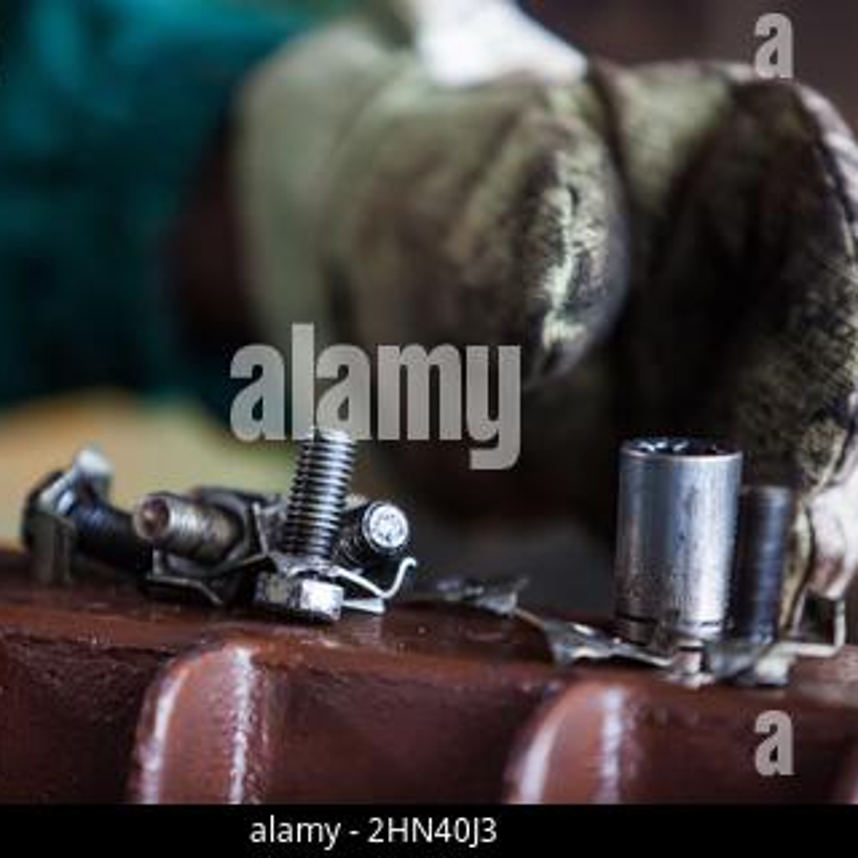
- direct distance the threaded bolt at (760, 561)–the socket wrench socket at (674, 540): 0.7 inches
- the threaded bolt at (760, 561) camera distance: 18.7 inches
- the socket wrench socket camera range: 18.4 inches
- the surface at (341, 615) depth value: 19.3 inches
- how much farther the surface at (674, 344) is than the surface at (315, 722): 4.5 inches
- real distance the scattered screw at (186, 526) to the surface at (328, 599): 1.2 inches
